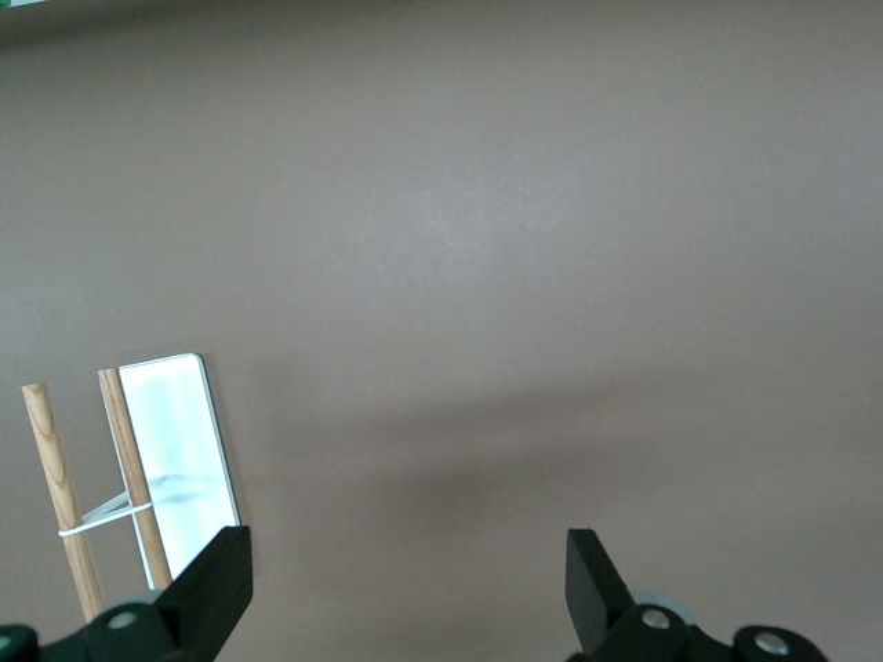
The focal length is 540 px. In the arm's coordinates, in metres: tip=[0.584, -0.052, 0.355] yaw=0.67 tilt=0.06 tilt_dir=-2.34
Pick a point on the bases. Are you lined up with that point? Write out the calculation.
Bases: pixel (130, 453)
Going straight down, the gripper lands at: (459, 365)
Gap right in the image ≈ -0.270 m
Gap up in the image ≈ -0.057 m
Image right, in the arm's axes = (cos(yaw), sin(yaw)) = (cos(0.67), sin(0.67)) = (0.784, 0.621)
Image up, in the arm's axes = (-sin(yaw), cos(yaw)) = (-0.621, 0.784)
Move = gap right × image right + gap up × image up = -0.270 × (0.784, 0.621) + (-0.057) × (-0.621, 0.784) = (-0.176, -0.212) m
Target = tip + move = (0.584, -0.052) + (-0.176, -0.212) = (0.408, -0.264) m
Length of the move = √((-0.176)² + (-0.212)²) = 0.276 m
Lined up (within 0.02 m)? 0.276 ≥ 0.02, so no
